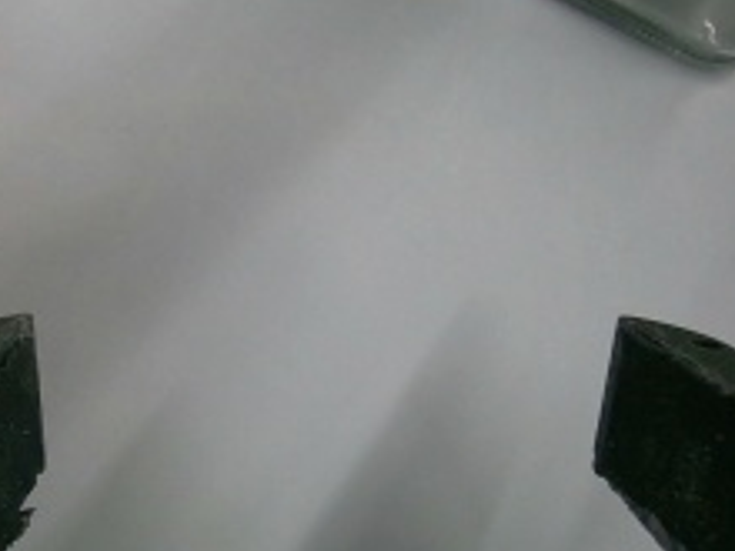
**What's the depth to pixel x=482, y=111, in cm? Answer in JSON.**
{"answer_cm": 18.8}

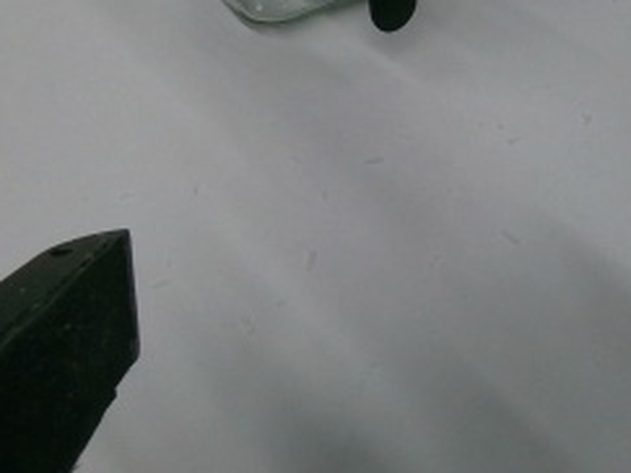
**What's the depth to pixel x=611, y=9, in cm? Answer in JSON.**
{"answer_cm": 19.2}

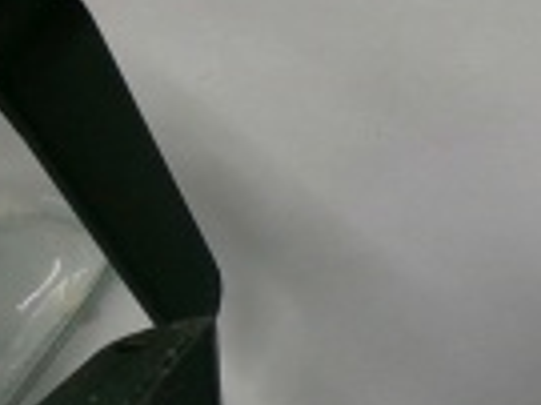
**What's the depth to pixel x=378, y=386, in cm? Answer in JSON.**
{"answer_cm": 15.2}

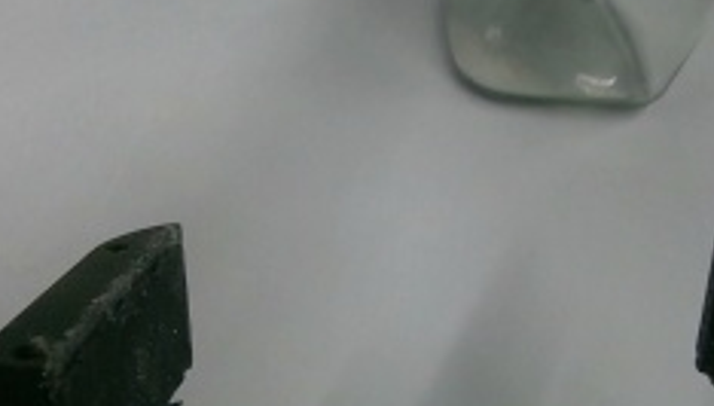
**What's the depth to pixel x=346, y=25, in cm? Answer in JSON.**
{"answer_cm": 22.5}

